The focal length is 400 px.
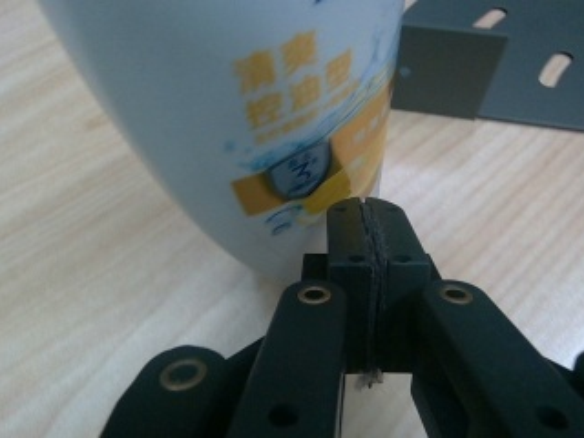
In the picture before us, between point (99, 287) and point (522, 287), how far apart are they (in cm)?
14.4

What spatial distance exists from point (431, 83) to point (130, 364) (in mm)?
146

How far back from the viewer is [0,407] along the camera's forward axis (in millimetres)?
128

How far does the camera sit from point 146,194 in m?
0.160

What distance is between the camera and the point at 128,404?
0.179 ft

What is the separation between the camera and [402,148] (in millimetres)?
156

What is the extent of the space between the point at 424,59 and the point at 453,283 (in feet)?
0.329

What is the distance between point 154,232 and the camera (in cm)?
15.1

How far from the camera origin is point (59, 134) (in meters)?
0.181

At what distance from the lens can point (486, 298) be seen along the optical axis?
70 mm

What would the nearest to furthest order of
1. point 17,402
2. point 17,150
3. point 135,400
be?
point 135,400, point 17,402, point 17,150

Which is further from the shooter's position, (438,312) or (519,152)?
(519,152)

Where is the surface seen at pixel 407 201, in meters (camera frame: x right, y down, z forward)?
(0.043, -0.006, 0.144)

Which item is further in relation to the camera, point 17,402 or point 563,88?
point 563,88

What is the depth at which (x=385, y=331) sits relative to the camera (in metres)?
0.080

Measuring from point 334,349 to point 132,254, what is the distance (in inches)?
4.29

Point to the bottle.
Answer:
(285, 119)

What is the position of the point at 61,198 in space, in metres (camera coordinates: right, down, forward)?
(-0.091, -0.008, 0.164)
